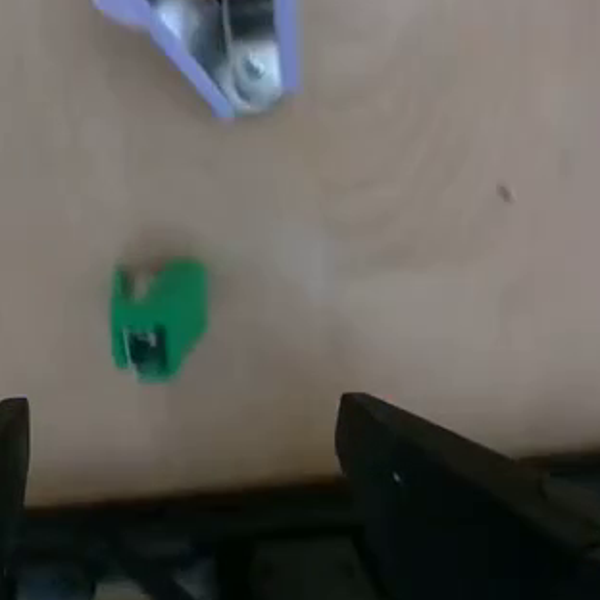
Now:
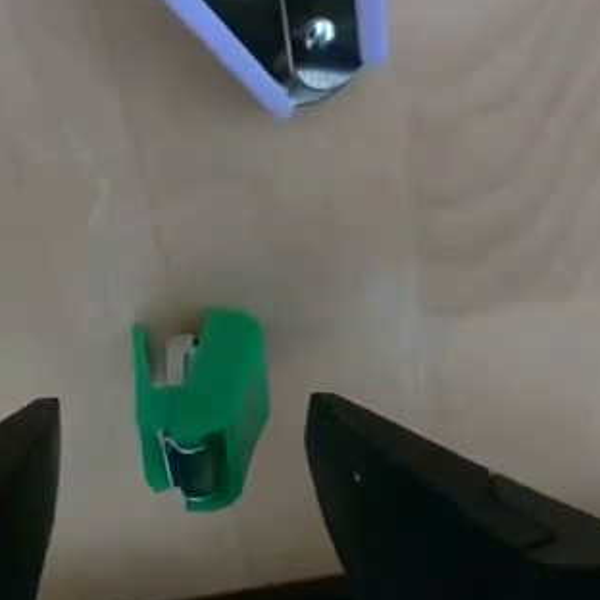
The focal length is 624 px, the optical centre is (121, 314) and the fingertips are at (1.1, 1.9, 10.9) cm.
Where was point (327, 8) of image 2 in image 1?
[259, 51]
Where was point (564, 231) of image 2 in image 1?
[427, 221]
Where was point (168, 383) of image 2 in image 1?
[135, 300]
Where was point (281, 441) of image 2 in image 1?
[217, 358]
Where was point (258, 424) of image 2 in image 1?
[197, 334]
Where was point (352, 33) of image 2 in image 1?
[278, 69]
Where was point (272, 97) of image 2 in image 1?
[221, 108]
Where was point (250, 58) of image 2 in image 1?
[208, 80]
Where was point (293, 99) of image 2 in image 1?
[235, 111]
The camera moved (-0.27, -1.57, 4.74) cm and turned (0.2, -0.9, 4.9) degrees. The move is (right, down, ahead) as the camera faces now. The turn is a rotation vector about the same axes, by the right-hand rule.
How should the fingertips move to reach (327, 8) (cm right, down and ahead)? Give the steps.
Match in image 1: (259, 51)
Lens distortion: small
Corrected for the turn = (259, 51) rotated by (-0.2, 0.9, -4.9) degrees = (246, 41)
Parallax in x = 246 - 327 = -81 px
Pixels from centre = 246 - 121 = 125 px
Depth = (focal length * move right - pixels from centre * move ahead) / parallax = (624 * (-0.27) - 125 * 4.74) / (-81) = (-168.48 - 592.5) / (-81) = -760.98 / (-81) = 9.4 cm
Right of the camera = (x - centre x) * depth / focal length = (327 - 121) * 9.4 / 624 = 3.1 cm
Down from the camera = (y - centre y) * depth / focal length = (8 - 314) * 9.4 / 624 = -4.6 cm
From the fingertips = (right, down, depth) - fingertips = (3.1, -4.6, 9.4) - (1.1, 1.9, 10.9) = (2.0, -6.5, -1.5) cm
Between the fingers? no
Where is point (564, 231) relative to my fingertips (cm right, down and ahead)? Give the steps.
Match in image 1: (427, 221)
Lens distortion: small
Corrected for the turn = (427, 221) rotated by (-0.2, 0.9, -4.9) degrees = (430, 196)
Parallax in x = 430 - 564 = -134 px
Pixels from centre = 430 - 121 = 309 px
Depth = (focal length * move right - pixels from centre * move ahead) / parallax = (624 * (-0.27) - 309 * 4.74) / (-134) = (-168.48 - 1464.66) / (-134) = -1633.14 / (-134) = 12.2 cm
Right of the camera = (x - centre x) * depth / focal length = (564 - 121) * 12.2 / 624 = 8.7 cm
Down from the camera = (y - centre y) * depth / focal length = (231 - 314) * 12.2 / 624 = -1.6 cm
From the fingertips = (right, down, depth) - fingertips = (8.7, -1.6, 12.2) - (1.1, 1.9, 10.9) = (7.6, -3.5, 1.3) cm
Between the fingers? no
